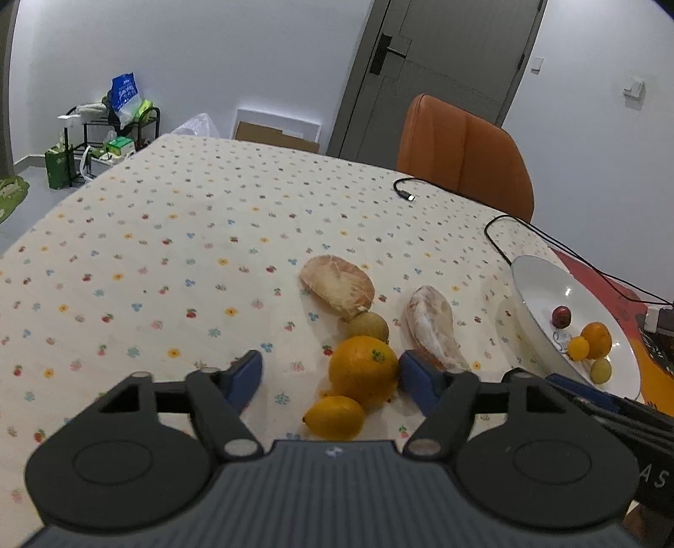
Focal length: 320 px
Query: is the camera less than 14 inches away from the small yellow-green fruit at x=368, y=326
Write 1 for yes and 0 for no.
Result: 1
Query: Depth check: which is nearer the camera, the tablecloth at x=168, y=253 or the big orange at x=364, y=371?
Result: The big orange.
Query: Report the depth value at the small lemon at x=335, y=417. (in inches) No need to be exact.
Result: 5 inches.
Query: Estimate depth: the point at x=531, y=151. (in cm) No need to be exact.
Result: 118 centimeters.
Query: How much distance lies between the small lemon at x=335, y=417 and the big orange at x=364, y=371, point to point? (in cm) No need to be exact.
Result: 3 centimeters.
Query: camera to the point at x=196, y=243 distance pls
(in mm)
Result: 230 millimeters.
